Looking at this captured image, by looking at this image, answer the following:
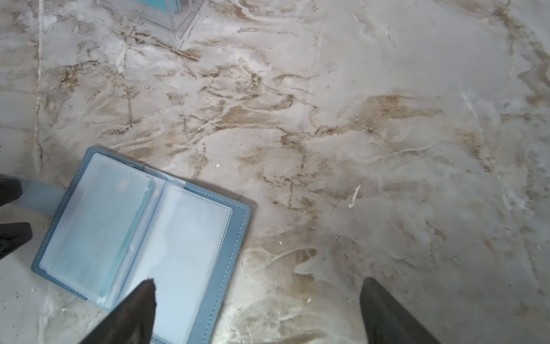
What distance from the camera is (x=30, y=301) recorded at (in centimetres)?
19.1

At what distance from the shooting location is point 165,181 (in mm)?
195

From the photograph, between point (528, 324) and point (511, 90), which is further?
point (511, 90)

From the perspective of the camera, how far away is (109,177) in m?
0.20

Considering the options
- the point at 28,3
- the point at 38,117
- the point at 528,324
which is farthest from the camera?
the point at 28,3

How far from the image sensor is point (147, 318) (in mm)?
89

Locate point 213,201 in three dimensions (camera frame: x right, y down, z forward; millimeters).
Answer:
(-48, 20, 188)

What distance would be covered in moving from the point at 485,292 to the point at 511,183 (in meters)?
0.07

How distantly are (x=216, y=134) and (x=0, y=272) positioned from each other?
211mm

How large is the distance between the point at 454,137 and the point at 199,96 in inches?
8.26

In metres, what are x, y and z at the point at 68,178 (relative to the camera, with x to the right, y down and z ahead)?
(-0.186, 0.006, 0.209)

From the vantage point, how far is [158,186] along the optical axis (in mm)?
195

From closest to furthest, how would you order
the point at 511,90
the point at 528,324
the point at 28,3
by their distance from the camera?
1. the point at 528,324
2. the point at 511,90
3. the point at 28,3

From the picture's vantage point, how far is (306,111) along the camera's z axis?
0.21 metres

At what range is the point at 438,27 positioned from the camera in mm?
213

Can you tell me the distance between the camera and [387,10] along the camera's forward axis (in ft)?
0.72

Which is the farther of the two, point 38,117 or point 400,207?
point 38,117

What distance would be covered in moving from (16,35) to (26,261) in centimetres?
22.9

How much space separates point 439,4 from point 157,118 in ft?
0.88

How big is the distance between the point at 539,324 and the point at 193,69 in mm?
303

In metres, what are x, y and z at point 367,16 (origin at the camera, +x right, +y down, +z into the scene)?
(0.083, -0.132, 0.220)

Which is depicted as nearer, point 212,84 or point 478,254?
point 478,254

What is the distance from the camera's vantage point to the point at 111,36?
9.22 inches
